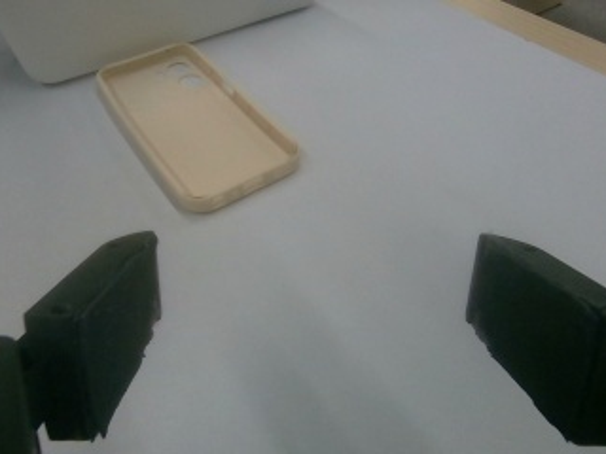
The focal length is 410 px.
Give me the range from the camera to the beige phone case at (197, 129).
27.5cm
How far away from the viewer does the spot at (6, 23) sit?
25.9cm
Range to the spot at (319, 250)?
21.9cm
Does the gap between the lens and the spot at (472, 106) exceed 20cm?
yes
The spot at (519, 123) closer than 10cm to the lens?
no
